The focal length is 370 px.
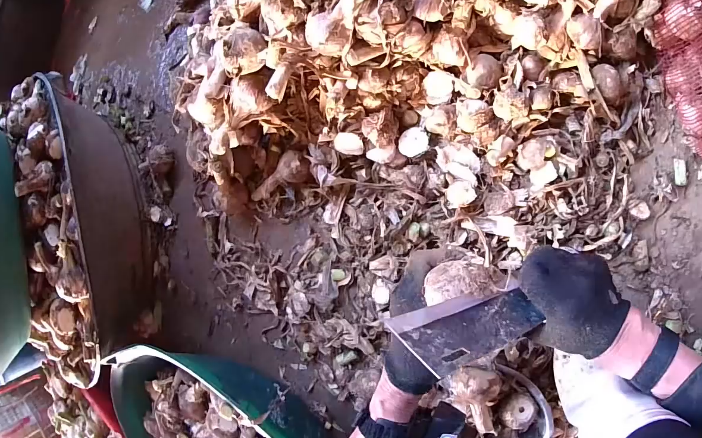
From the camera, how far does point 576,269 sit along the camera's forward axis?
236 mm

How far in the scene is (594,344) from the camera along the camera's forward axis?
0.769 feet

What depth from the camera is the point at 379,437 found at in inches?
10.95

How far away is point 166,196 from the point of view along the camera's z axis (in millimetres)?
653

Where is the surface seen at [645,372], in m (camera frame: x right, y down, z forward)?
(0.225, 0.135, 0.205)

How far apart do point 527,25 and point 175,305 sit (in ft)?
2.55

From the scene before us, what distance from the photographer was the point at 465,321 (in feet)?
0.77

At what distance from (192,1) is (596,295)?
793mm

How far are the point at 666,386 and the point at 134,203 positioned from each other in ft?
2.56

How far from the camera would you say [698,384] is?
0.17 metres

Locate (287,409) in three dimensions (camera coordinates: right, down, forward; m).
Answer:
(-0.123, 0.314, 0.548)

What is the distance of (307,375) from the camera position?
1.984 feet

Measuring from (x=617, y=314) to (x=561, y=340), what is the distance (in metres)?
0.06

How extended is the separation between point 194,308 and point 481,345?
0.61 metres

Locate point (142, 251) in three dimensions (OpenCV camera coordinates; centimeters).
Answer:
(-42.0, 6.9, 63.8)

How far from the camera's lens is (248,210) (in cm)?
58.3

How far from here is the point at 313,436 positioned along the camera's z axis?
54.1cm
